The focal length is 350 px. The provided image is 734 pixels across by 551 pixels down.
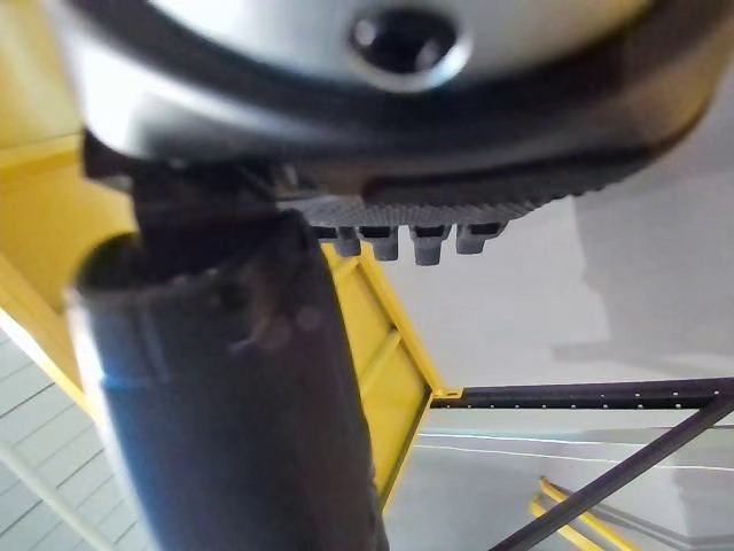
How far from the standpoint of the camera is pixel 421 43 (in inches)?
1.77

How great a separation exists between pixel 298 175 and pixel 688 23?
56mm

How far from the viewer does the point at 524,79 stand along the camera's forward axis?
0.157ft

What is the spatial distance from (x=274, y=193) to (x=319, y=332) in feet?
0.085

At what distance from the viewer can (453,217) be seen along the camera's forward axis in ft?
0.254

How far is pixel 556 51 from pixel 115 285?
0.068m

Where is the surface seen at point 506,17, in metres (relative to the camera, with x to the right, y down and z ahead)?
(0.016, -0.032, 0.042)

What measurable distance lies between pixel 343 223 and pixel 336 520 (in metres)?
0.066

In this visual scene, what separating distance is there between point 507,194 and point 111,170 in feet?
0.219

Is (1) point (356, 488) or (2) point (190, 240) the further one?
(1) point (356, 488)

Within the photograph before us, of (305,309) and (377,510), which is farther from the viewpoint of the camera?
(377,510)

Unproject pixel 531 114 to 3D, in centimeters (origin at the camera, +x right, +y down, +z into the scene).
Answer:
(2.3, -2.4, 5.0)

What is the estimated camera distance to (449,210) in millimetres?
70

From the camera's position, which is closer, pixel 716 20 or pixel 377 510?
pixel 716 20

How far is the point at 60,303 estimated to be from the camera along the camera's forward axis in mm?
173

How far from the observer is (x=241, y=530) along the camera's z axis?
0.202 ft

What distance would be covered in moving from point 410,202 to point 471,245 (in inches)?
2.99

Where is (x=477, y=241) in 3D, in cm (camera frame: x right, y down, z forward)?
(3.8, -1.5, 12.8)

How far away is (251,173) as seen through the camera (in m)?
0.057

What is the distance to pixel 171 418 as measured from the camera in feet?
0.159

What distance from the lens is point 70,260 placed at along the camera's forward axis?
179 mm
